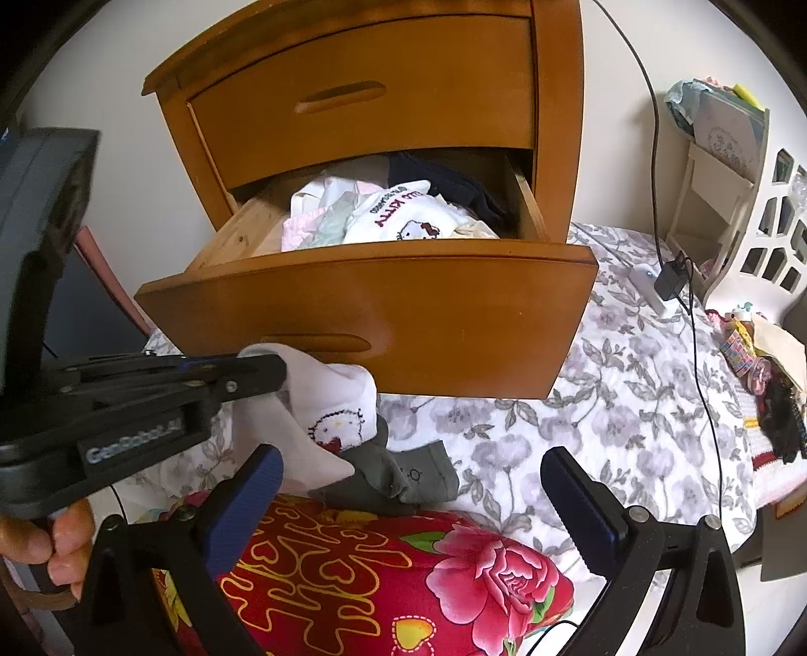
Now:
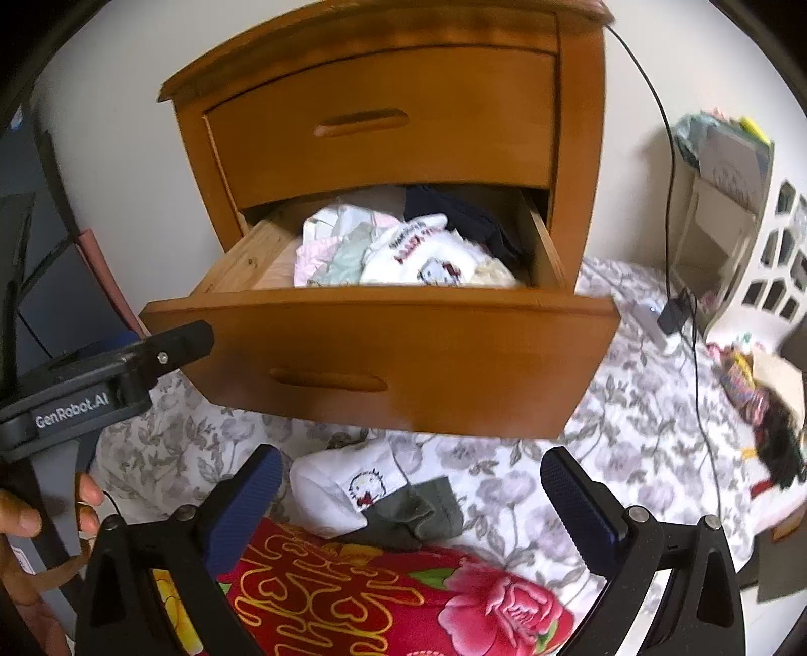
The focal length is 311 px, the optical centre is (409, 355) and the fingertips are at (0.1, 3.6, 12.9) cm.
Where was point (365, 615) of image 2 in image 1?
[352, 577]
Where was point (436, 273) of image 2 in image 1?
[415, 233]
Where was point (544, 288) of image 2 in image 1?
[522, 240]
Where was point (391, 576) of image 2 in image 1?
[381, 539]
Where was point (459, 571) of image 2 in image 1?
[451, 534]
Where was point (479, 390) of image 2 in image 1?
[462, 346]
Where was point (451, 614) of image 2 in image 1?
[439, 578]
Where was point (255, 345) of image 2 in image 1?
[244, 313]
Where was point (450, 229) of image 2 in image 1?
[433, 194]
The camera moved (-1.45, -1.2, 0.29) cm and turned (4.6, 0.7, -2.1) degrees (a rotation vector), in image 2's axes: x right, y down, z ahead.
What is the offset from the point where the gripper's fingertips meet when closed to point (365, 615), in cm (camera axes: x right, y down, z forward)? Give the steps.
Match in image 1: (352, 577)
Lens distortion: large, but it has little effect on this depth
With the camera's turn undone = (352, 577) rotated by (-4.6, -0.7, 2.1) degrees = (335, 615)
Shift in x = 335 - 365 = -30 px
Pixels from centre = 335 - 409 = -74 px
Depth = (focal length × move right - pixels from centre × move ahead) / shift = (311 × (-1.45) - (-74) × 0.29) / (-30) = (-450.95 - (-21.46)) / (-30) = -429.49 / (-30) = 14.3 cm
Right of the camera ≈ -2.8 cm
Down from the camera ≈ 16.4 cm
From the fingertips = (right, down, depth) - fingertips = (-2.8, 16.4, 14.3) - (0.1, 3.6, 12.9) = (-2.9, 12.8, 1.4) cm
Between the fingers? no
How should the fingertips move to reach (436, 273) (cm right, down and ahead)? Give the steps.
Match in image 1: (415, 233)
Lens distortion: small
With the camera's turn undone = (415, 233) rotated by (-4.6, -0.7, 2.1) degrees = (415, 261)
Shift in x = 415 - 436 = -21 px
Pixels from centre = 415 - 409 = 6 px
Depth = (focal length × move right - pixels from centre × move ahead) / shift = (311 × (-1.45) - 6 × 0.29) / (-21) = (-450.95 - 1.74) / (-21) = -452.69 / (-21) = 21.6 cm
Right of the camera = (x - centre x) × depth / focal length = (436 - 409) × 21.6 / 311 = 1.9 cm
Down from the camera = (y - centre y) × depth / focal length = (273 - 355) × 21.6 / 311 = -5.7 cm
From the fingertips = (right, down, depth) - fingertips = (1.9, -5.7, 21.6) - (0.1, 3.6, 12.9) = (1.8, -9.3, 8.7) cm
Between the fingers? no
